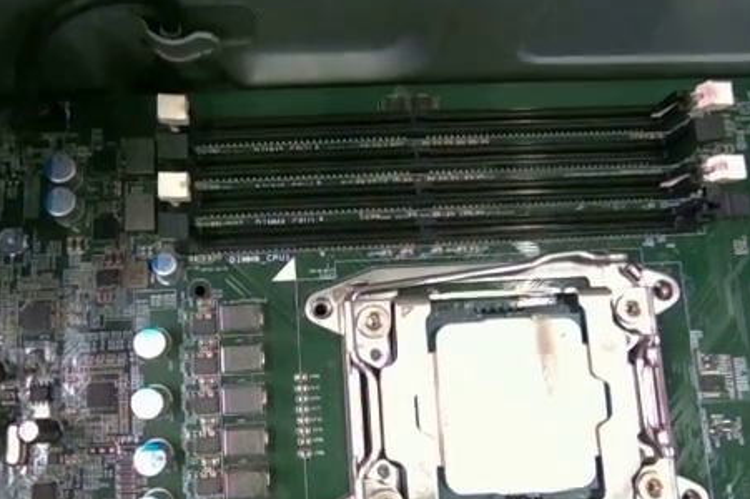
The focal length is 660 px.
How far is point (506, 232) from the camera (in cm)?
18.0
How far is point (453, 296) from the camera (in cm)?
17.3
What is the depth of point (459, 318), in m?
0.172
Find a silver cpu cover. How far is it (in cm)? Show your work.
Pixel: (508, 411)
Opposite edges: (349, 429), (663, 394)
Apparent span = sqrt((663 - 349)**2 + (429 - 394)**2) = 316 px
Real span ~ 8.3 cm
Distance = focal length * real span / apparent span = 660 * 8.3 / 316 = 17.3 cm
